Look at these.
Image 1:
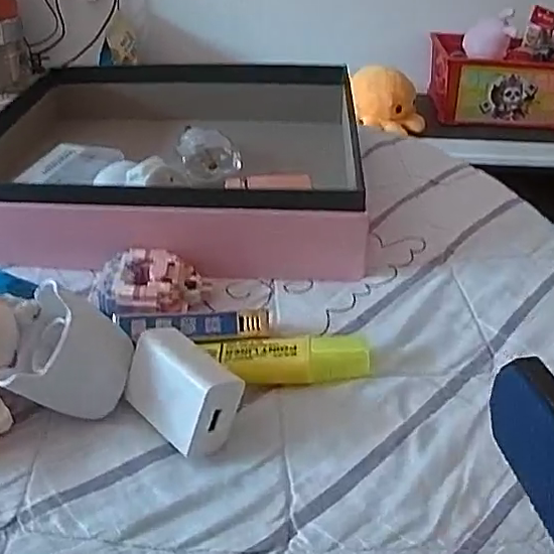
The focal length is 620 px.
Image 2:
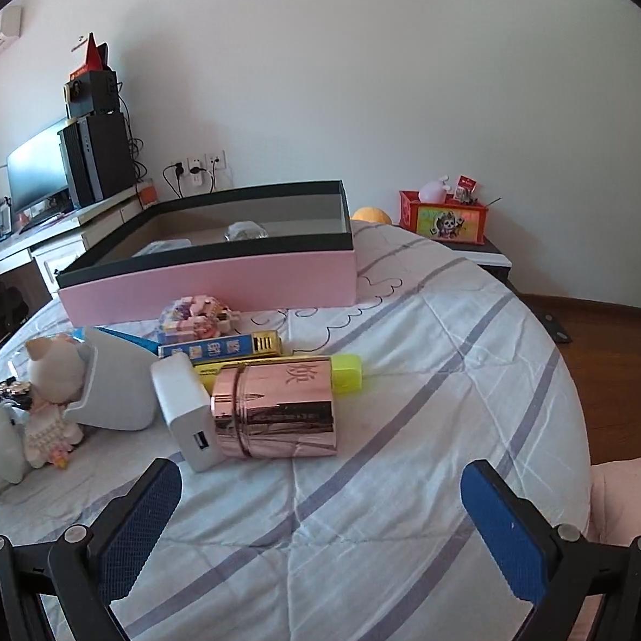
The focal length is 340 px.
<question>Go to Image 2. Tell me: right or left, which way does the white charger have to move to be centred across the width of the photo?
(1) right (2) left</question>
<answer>1</answer>
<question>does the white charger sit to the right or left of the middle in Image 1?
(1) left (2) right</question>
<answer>1</answer>
